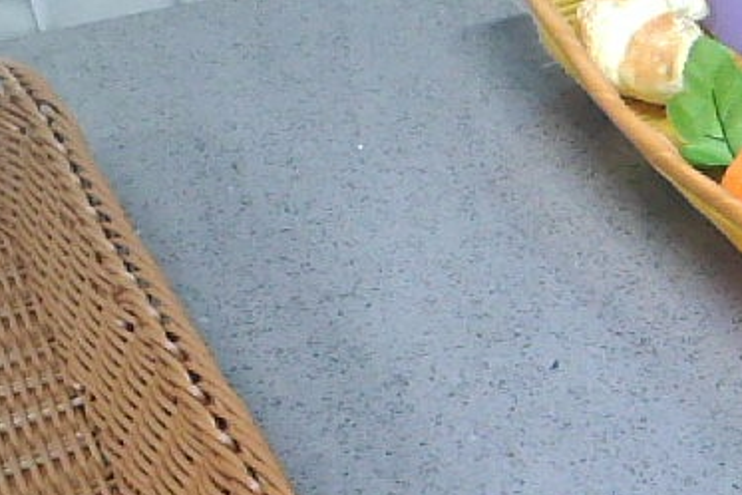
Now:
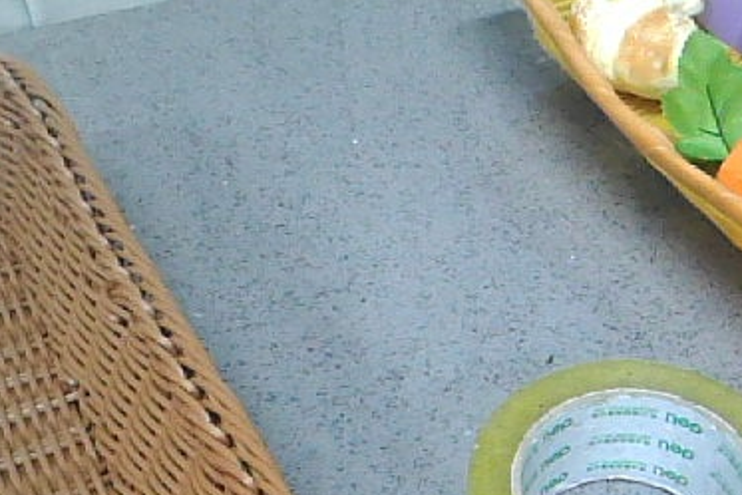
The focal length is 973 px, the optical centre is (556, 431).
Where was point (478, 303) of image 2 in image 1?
[483, 308]
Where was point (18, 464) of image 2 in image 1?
[24, 469]
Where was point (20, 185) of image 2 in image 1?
[27, 190]
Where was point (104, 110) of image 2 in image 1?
[110, 115]
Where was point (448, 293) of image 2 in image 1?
[453, 298]
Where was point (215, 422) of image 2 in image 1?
[222, 427]
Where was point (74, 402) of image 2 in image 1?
[80, 407]
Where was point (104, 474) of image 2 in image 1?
[110, 479]
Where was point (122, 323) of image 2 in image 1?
[128, 327]
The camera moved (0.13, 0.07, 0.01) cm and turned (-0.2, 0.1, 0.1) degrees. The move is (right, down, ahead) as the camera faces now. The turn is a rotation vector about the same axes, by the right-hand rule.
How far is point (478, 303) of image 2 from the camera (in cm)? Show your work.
Match in image 1: (483, 308)
Lens distortion: small
Corrected for the turn = (483, 308) rotated by (0.2, -0.1, -0.1) degrees = (481, 305)
Disparity in x = 481 - 478 = 3 px, too small to triangulate
Depth by eye ≈ 43.6 cm
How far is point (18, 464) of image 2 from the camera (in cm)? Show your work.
Match in image 1: (24, 469)
Lens distortion: small
Corrected for the turn = (24, 469) rotated by (0.2, -0.1, -0.1) degrees = (22, 467)
Disparity in x = 22 - 18 = 4 px, too small to triangulate
Depth by eye ≈ 34.6 cm
